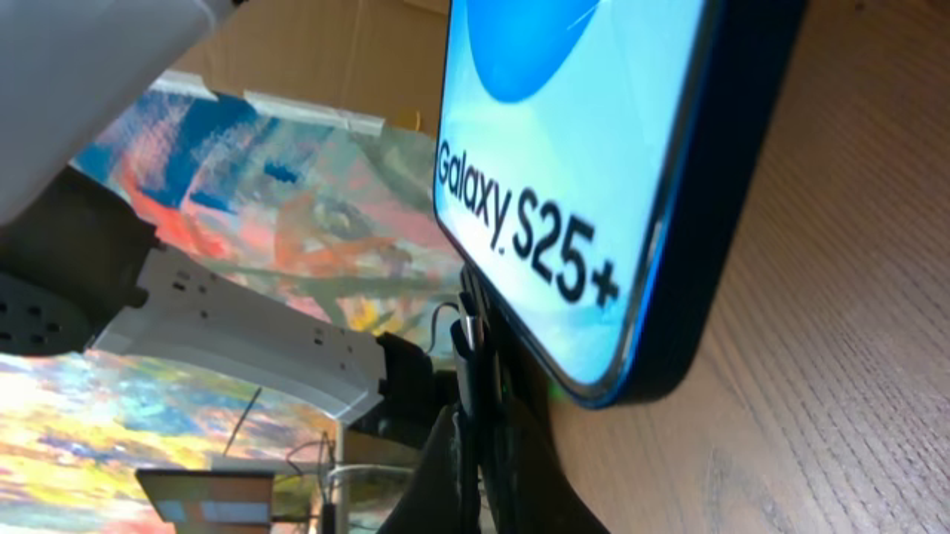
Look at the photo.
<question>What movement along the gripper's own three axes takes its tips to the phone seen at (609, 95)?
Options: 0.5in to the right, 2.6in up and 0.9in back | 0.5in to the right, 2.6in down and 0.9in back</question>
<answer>0.5in to the right, 2.6in up and 0.9in back</answer>
